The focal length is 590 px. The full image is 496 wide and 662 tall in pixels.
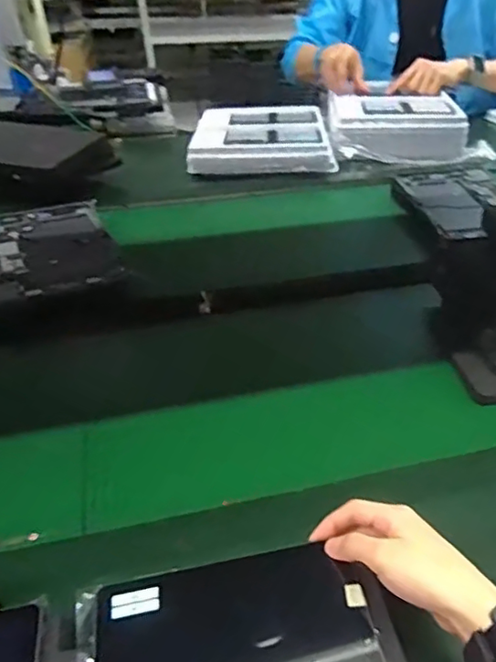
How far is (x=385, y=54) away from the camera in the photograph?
136.9cm

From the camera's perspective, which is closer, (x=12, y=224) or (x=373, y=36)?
(x=12, y=224)

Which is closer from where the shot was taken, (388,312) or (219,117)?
(388,312)

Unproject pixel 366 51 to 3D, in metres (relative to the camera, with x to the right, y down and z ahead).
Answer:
(0.277, -0.621, 1.386)

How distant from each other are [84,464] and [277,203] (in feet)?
1.943

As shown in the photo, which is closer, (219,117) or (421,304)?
(421,304)

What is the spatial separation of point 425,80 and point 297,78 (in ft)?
1.112

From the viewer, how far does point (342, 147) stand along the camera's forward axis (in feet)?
3.563

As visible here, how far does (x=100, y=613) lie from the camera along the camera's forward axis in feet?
1.205

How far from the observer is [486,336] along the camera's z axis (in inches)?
22.42

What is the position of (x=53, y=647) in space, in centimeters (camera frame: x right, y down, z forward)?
(-11.7, 19.4, 35.8)

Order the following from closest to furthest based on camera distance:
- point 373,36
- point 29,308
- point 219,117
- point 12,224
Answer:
1. point 29,308
2. point 12,224
3. point 219,117
4. point 373,36

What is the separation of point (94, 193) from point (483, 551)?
778 millimetres

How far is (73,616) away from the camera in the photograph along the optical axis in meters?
0.373

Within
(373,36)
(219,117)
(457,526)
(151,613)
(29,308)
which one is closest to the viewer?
(151,613)

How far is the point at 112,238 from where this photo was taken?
85.5cm

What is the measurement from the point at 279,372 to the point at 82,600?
46.3 centimetres

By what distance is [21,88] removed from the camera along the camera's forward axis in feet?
4.269

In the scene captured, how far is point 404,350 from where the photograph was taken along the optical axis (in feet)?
2.562

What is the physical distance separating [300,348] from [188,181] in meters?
0.430

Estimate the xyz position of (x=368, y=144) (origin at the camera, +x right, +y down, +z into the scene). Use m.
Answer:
(0.224, -0.330, 1.087)

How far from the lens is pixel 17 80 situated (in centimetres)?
128.6

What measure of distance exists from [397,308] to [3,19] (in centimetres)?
91.9
